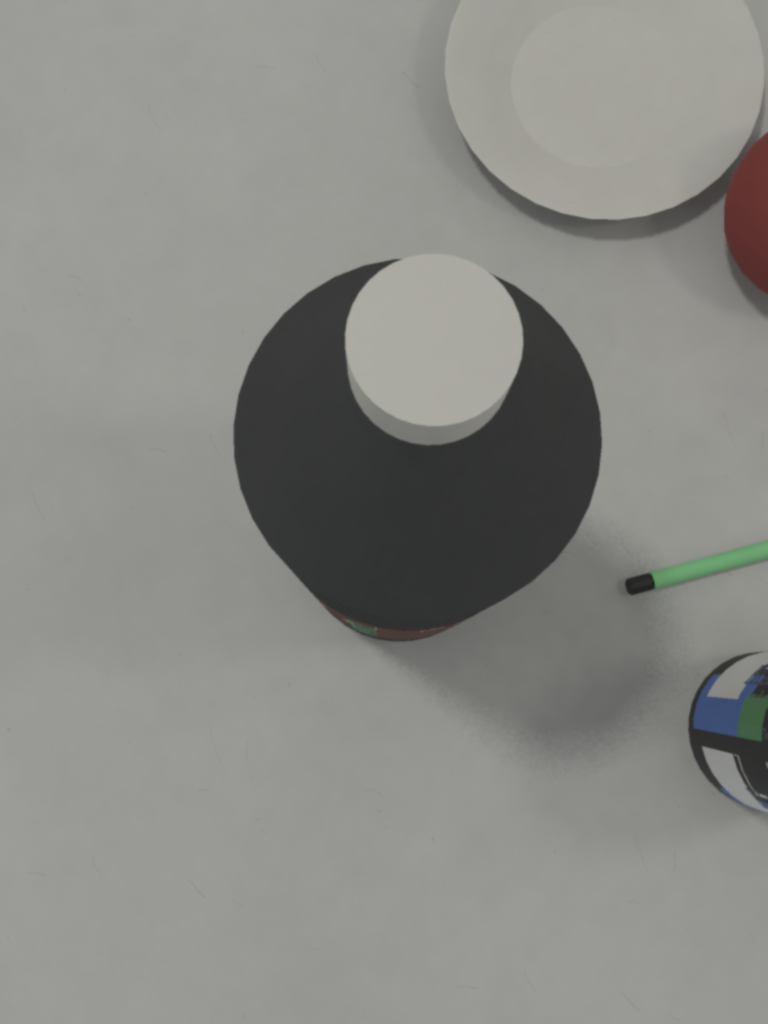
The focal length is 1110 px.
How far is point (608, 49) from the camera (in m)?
0.524
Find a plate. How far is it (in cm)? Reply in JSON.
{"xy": [605, 97], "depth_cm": 52.1}
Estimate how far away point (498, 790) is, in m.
0.481
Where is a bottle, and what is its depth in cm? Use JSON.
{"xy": [416, 443], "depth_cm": 20.1}
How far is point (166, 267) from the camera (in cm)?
51.3
